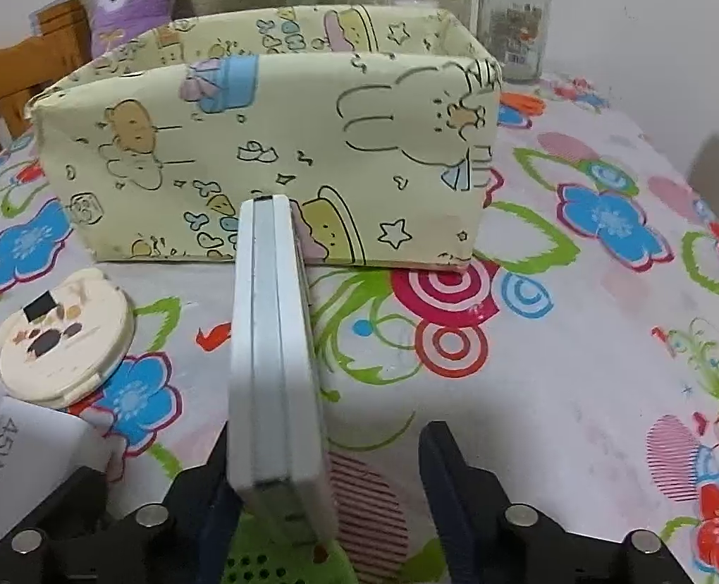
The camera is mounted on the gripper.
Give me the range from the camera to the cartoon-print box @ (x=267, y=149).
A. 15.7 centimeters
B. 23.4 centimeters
A. 15.7 centimeters

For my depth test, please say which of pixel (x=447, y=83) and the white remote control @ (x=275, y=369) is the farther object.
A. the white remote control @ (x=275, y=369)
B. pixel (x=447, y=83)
B. pixel (x=447, y=83)

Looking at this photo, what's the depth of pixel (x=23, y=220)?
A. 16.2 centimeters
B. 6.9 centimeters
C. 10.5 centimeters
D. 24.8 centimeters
D. 24.8 centimeters

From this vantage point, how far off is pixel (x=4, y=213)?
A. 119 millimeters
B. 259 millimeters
B. 259 millimeters

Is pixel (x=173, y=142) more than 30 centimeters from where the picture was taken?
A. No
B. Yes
A. No

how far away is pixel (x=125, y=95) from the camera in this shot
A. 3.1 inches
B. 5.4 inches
B. 5.4 inches

